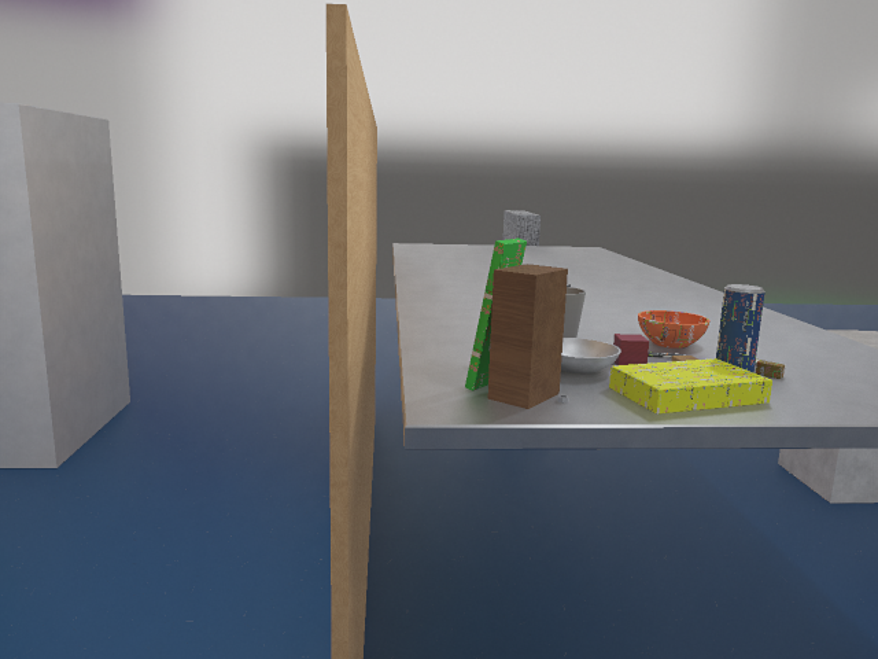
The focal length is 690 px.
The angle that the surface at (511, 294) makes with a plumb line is 0 deg.
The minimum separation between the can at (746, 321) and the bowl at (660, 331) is 113 mm.
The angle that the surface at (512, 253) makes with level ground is 79 deg.
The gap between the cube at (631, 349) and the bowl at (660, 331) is 87 mm.
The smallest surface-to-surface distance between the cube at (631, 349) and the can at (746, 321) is 95 mm.
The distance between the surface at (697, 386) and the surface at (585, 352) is 237 mm.
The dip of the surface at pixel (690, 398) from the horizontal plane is 90 deg.
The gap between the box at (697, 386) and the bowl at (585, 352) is 35 mm.
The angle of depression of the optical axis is 13 deg.
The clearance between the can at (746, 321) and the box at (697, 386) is 9 mm.
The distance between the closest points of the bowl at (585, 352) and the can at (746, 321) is 137 mm.
